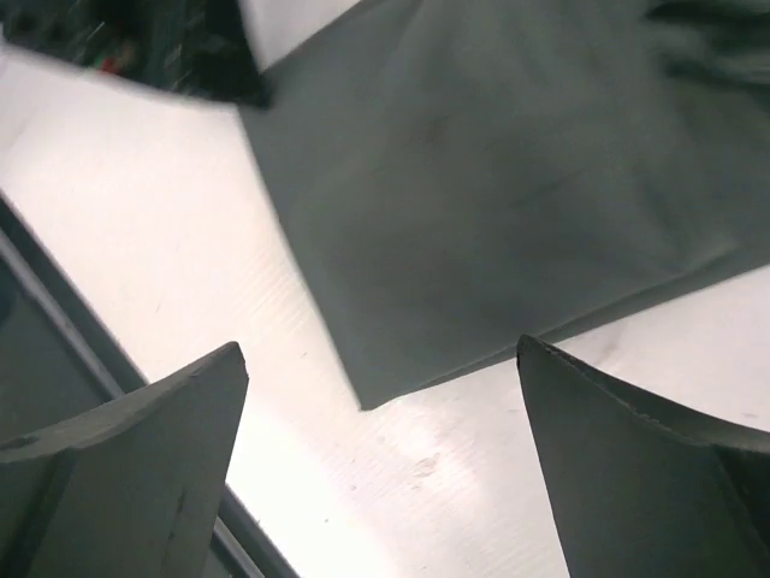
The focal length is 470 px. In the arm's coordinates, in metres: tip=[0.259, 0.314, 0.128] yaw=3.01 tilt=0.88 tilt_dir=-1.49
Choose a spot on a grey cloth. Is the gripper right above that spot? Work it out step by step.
Grey cloth: pixel (490, 171)
Going straight down, the gripper lands at: (436, 321)
Gap right in the picture ≈ 0.029 m
Gap up in the picture ≈ 0.080 m
Picture right, in the arm's axes = (cos(yaw), sin(yaw)) = (cos(3.01), sin(3.01)) = (-0.991, 0.131)
Picture up, in the arm's axes = (-sin(yaw), cos(yaw)) = (-0.131, -0.991)
Move = gap right × picture right + gap up × picture up = 0.029 × (-0.991, 0.131) + 0.080 × (-0.131, -0.991) = (-0.039, -0.075) m
Target = tip + move = (0.259, 0.314) + (-0.039, -0.075) = (0.220, 0.239) m
Distance to move = √((-0.039)² + (-0.075)²) = 0.085 m
Lined up (within 0.02 m)? 0.085 ≥ 0.02, so no
